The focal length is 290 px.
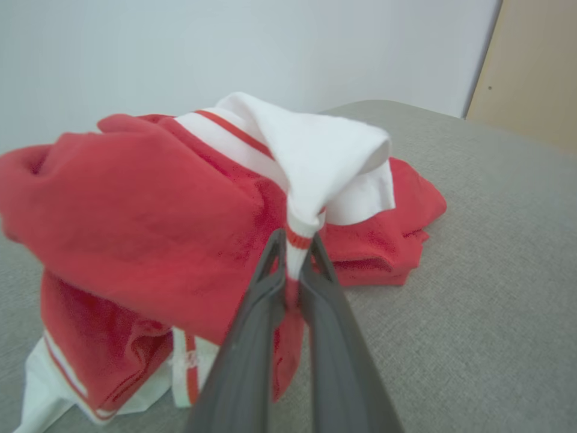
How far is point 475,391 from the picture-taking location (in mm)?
139

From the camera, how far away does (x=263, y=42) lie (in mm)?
541

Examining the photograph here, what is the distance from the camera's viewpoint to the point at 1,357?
14.1 centimetres

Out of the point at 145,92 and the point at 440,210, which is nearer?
the point at 440,210

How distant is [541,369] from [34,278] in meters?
0.311

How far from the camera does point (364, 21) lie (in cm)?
66.0

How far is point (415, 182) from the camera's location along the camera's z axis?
0.215 metres

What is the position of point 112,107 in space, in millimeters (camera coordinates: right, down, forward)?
(-265, -165, 439)

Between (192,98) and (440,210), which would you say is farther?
(192,98)

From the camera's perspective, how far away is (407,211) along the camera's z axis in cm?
20.0

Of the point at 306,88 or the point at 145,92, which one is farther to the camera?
the point at 306,88

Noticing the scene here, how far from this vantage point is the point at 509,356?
15.3cm

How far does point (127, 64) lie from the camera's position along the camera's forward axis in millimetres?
427

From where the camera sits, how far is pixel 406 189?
0.677ft

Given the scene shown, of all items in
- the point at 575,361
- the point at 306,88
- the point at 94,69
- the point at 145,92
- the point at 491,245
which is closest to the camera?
the point at 575,361

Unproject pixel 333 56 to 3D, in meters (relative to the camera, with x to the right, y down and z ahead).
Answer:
(0.101, -0.354, 0.654)

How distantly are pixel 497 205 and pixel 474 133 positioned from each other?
6.83 inches

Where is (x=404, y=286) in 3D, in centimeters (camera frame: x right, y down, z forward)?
(7.5, 4.5, 18.4)

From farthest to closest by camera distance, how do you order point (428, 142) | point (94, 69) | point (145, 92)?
point (145, 92)
point (94, 69)
point (428, 142)

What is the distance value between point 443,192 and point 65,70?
48.8 cm

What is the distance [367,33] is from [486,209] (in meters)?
0.603

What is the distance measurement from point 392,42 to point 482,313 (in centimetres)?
77.6

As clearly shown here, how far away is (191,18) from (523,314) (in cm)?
54.8
